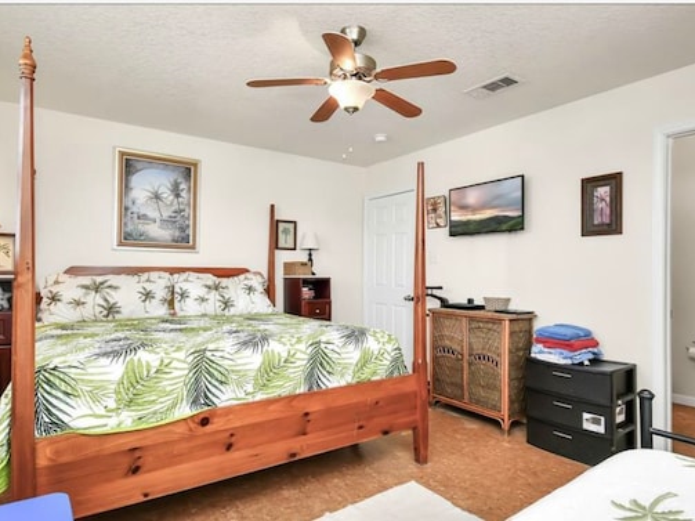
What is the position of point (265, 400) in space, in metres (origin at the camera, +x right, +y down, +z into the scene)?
(-0.40, 0.68, 2.19)

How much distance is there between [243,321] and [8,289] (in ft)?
5.54

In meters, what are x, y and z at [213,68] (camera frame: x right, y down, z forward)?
(-0.82, -1.17, 2.76)

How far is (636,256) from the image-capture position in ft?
9.69

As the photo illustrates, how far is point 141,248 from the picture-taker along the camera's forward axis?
12.9 feet

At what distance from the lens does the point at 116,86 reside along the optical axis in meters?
3.04

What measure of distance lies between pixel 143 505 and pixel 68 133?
2.92m

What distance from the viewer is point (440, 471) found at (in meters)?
2.61

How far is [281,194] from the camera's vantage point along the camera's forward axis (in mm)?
4750

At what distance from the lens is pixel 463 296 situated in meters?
4.13

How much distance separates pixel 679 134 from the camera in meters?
2.80

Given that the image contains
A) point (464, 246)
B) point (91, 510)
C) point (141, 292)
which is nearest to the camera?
point (91, 510)

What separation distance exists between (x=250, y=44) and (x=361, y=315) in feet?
11.3

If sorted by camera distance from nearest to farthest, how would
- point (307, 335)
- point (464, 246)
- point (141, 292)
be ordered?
point (307, 335) → point (141, 292) → point (464, 246)

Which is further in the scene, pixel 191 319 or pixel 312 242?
pixel 312 242

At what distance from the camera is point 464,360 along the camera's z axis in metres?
3.61

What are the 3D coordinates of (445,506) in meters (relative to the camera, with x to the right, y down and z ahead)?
(0.48, 1.19, 2.20)

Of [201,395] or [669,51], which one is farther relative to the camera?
[669,51]

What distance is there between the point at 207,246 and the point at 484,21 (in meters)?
3.05

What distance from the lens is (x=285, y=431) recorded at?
2.25 metres

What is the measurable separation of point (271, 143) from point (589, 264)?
2.95 m

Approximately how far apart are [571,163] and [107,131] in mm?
3718

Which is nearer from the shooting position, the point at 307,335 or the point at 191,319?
the point at 307,335
